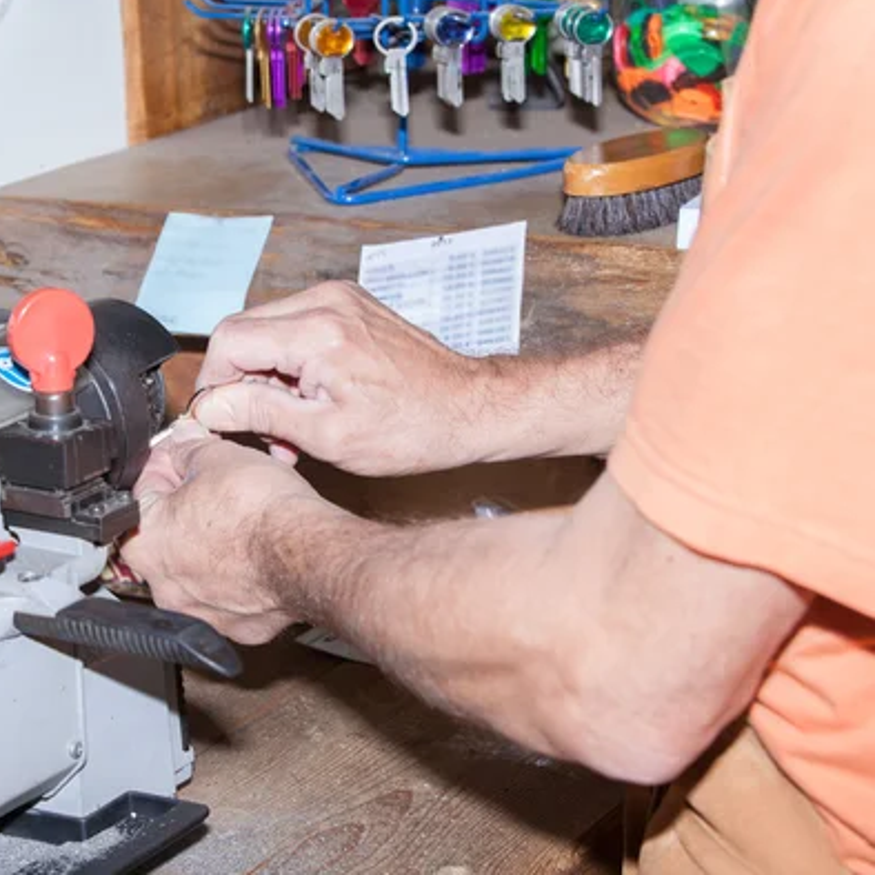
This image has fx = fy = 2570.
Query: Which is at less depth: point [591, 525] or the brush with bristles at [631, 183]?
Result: point [591, 525]
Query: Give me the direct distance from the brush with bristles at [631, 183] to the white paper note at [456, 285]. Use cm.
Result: 12.9 centimeters
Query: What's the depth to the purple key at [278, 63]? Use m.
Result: 1.857 meters
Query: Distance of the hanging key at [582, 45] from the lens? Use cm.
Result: 179.5 centimeters
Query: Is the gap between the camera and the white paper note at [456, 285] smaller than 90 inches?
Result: yes
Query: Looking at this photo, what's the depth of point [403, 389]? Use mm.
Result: 1410 millimeters
